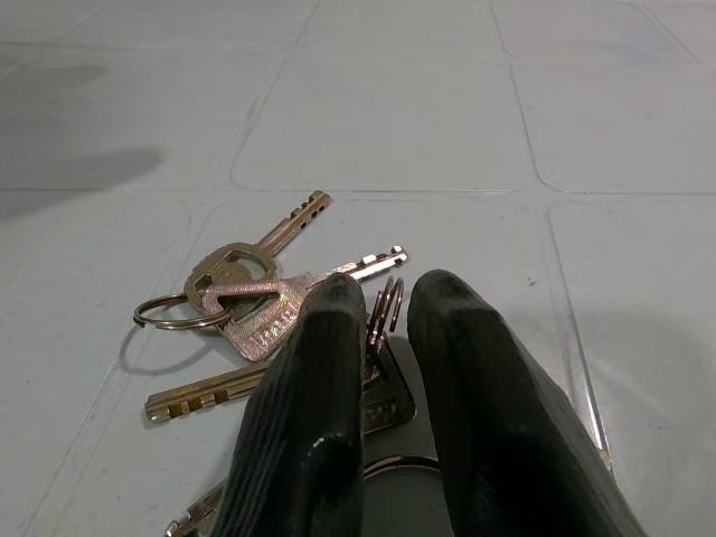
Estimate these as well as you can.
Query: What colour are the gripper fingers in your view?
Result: Black
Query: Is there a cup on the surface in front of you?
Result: No
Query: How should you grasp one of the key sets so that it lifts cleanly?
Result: Pinch its ring or key head firmly, then lift slowly
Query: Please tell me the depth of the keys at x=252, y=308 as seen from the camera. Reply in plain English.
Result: Along the camera's viewing axis, the keys at x=252, y=308 is 11.3 cm out.
